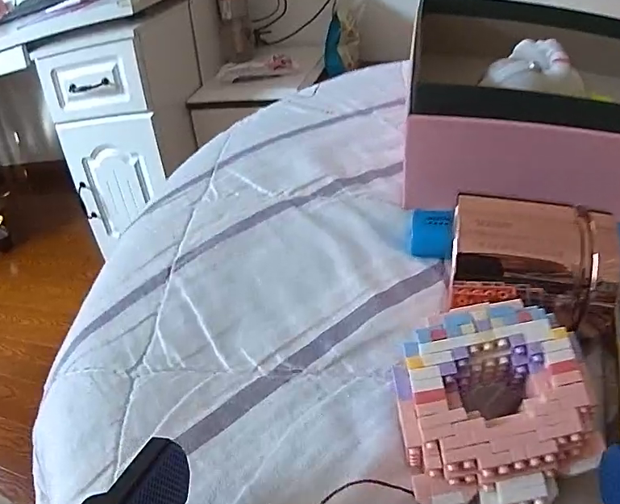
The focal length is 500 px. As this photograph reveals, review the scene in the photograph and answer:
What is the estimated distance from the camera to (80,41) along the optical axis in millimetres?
915

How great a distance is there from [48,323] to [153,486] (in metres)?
1.339

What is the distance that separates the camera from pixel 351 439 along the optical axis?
4.96 inches

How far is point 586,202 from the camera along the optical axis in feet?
0.630

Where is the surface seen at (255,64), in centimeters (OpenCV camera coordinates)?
(-14.8, -47.5, 120.1)

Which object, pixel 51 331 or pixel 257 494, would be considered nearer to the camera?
pixel 257 494

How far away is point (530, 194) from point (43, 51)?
1.109 m

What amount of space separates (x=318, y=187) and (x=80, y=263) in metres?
1.391

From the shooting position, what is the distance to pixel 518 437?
101 mm

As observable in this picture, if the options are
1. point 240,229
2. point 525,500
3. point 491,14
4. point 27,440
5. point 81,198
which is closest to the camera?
point 525,500

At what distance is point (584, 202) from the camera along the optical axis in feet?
0.631

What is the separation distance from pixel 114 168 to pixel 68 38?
1.102 ft

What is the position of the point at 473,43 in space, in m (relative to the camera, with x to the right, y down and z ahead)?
(0.127, -0.173, 0.365)

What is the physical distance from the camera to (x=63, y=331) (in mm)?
1202

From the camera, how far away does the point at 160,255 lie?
19.9cm

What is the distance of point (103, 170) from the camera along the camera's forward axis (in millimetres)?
1128

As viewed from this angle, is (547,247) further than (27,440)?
No

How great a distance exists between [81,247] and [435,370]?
1564 millimetres

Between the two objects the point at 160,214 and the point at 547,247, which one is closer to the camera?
the point at 547,247

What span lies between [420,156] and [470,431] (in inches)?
4.87

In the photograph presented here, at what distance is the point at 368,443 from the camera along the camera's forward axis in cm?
12.4

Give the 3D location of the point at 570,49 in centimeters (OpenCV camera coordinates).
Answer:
(20.8, -17.5, 34.8)

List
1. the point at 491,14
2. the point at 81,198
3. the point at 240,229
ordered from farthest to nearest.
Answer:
the point at 81,198 > the point at 491,14 > the point at 240,229
